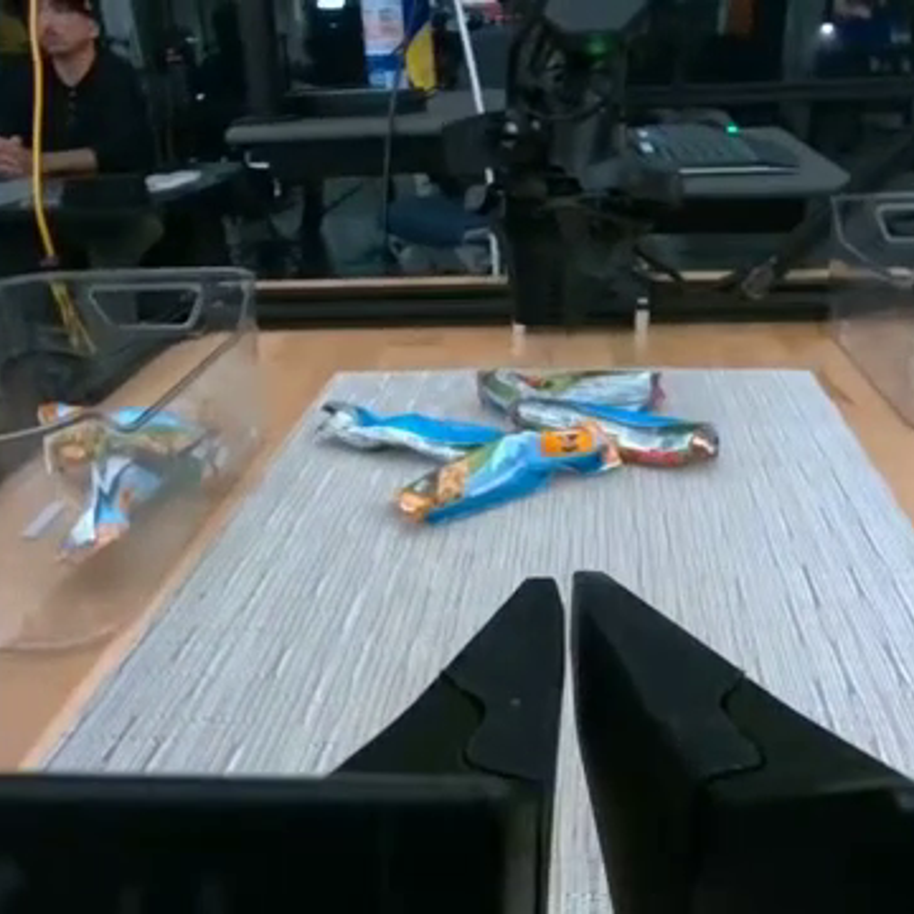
* **the bars at (514, 445) depth along approach from the jaw tips:** 33.4 cm
